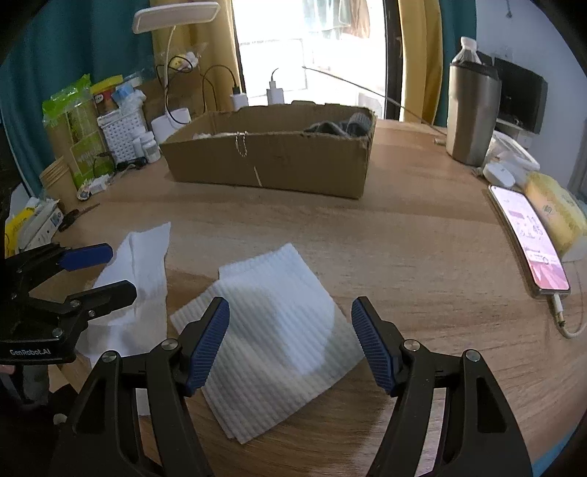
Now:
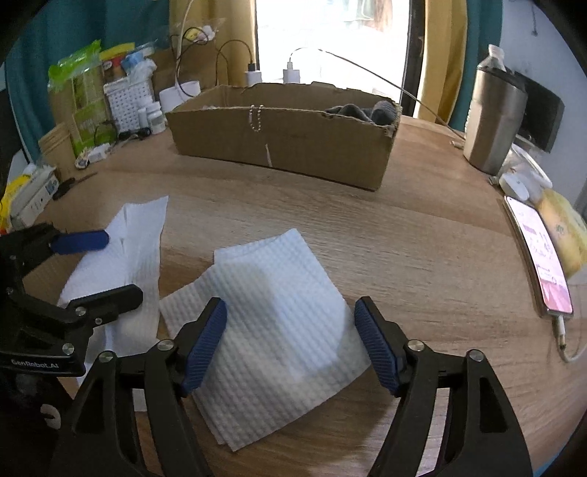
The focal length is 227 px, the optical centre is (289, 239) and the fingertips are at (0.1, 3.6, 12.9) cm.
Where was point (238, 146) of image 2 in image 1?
[229, 171]
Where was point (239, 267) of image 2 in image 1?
[240, 281]
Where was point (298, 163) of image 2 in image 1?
[285, 181]
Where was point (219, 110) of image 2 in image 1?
[209, 139]
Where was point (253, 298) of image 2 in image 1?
[254, 307]
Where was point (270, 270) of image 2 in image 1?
[268, 282]
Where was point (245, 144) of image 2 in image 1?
[235, 168]
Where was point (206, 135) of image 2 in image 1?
[198, 162]
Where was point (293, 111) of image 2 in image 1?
[274, 134]
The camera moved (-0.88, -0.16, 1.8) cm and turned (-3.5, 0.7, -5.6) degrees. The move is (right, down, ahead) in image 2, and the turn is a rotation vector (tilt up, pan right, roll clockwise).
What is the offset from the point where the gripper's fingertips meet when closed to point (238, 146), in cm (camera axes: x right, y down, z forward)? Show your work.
Match in image 1: (229, 171)
Lens distortion: small
Without the rotation = (229, 171) rotated by (3.5, -0.7, 5.6) degrees = (232, 150)
Shift in x = 232 − 238 = -6 px, too small to triangulate
Estimated depth ≈ 21.9 cm
Right of the camera ≈ -5.4 cm
Down from the camera ≈ -9.7 cm
From the fingertips = (right, down, depth) − fingertips = (-5.4, -9.7, 21.9) − (0.1, 3.6, 12.9) = (-5.5, -13.3, 9.0) cm
Would the fingertips close on that exact spot? no
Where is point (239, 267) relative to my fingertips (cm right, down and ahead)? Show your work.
Match in image 1: (240, 281)
Lens distortion: small
Without the rotation = (240, 281) rotated by (3.5, -0.7, 5.6) degrees = (234, 262)
Shift in x = 234 − 239 = -5 px, too small to triangulate
Estimated depth ≈ 13.7 cm
Right of the camera = (x − centre x) × depth / focal length = (239 − 289) × 13.7 / 227 = -3.0 cm
Down from the camera = (y − centre y) × depth / focal length = (267 − 239) × 13.7 / 227 = 1.7 cm
From the fingertips = (right, down, depth) − fingertips = (-3.0, 1.7, 13.7) − (0.1, 3.6, 12.9) = (-3.1, -1.9, 0.8) cm
Would the fingertips close on that exact spot? maybe
